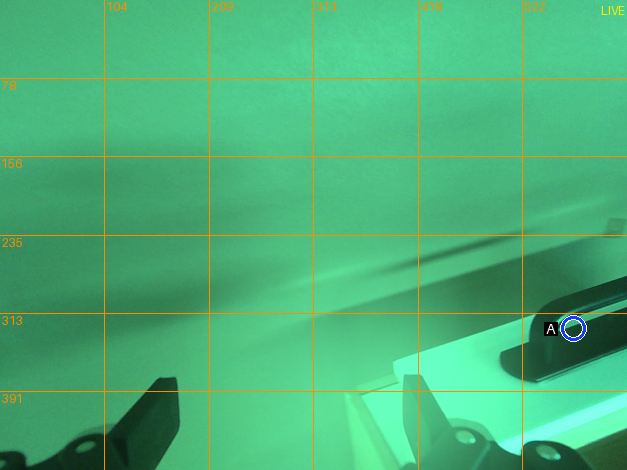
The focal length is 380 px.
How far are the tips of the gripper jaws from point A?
0.196 m.
